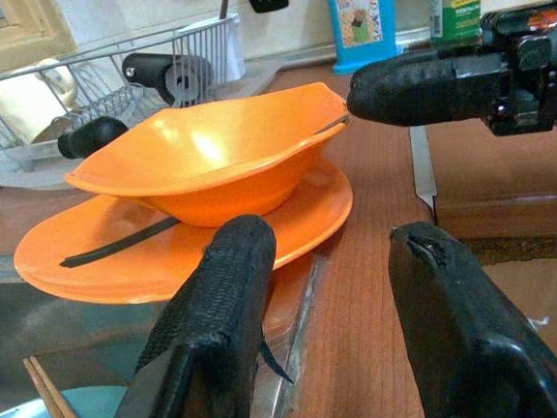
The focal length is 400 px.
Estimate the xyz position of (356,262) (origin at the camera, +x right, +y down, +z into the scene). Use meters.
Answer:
(0.046, 0.031, 0.227)

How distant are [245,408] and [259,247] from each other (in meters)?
0.03

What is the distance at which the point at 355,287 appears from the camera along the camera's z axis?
211 mm

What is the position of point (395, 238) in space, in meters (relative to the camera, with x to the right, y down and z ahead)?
(0.030, 0.007, 0.097)

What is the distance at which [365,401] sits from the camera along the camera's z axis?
156mm

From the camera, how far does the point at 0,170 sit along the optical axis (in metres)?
0.47

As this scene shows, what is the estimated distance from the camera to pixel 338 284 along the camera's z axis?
0.21 m

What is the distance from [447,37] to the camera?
1.984 ft

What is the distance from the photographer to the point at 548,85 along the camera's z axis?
0.566ft

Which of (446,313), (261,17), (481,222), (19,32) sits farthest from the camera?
(261,17)

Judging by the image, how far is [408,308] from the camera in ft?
0.29

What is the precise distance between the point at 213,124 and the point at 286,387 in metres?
0.24

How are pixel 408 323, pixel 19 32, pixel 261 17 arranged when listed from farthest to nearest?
pixel 261 17, pixel 19 32, pixel 408 323

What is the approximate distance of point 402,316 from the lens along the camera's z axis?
9.3cm

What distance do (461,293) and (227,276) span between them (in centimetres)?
4.1

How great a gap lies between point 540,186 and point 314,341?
198mm

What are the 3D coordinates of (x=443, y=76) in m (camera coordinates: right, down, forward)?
(0.078, -0.063, 0.181)

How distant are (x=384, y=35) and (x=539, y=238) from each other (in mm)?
451

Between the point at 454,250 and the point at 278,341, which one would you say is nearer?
the point at 454,250

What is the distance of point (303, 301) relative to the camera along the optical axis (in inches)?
8.03

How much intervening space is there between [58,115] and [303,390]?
1.571 feet

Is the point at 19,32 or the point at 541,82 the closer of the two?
the point at 541,82

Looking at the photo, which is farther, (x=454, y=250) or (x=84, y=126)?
(x=84, y=126)
